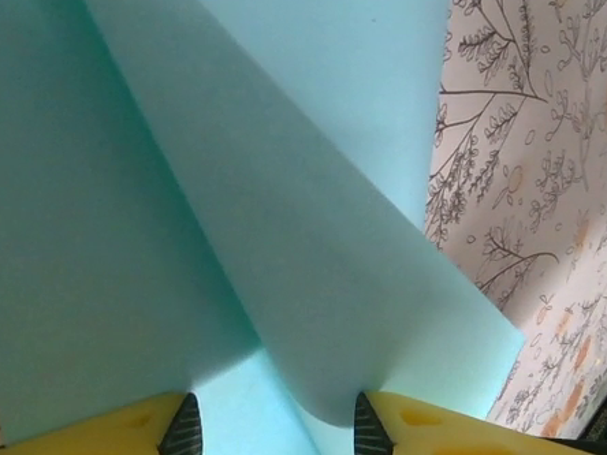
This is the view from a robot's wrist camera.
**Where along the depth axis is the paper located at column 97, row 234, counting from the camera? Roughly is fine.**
7 centimeters, roughly.

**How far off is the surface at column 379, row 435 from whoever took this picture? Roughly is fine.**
The camera is 8 centimeters from the surface at column 379, row 435.

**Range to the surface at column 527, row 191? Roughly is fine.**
18 centimeters from the camera.

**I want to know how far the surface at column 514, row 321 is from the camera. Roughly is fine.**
Estimated at 21 centimeters.

